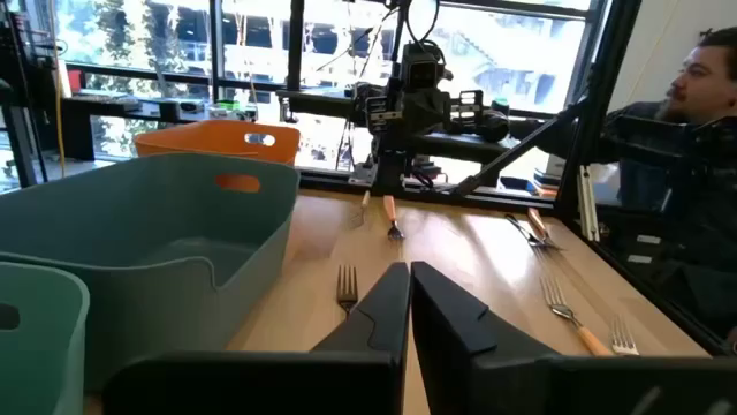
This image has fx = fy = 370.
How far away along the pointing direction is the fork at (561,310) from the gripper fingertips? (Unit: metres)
0.274 metres
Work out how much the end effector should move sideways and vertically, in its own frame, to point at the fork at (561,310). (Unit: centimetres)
21.2 centimetres to the right / 20.3 centimetres down
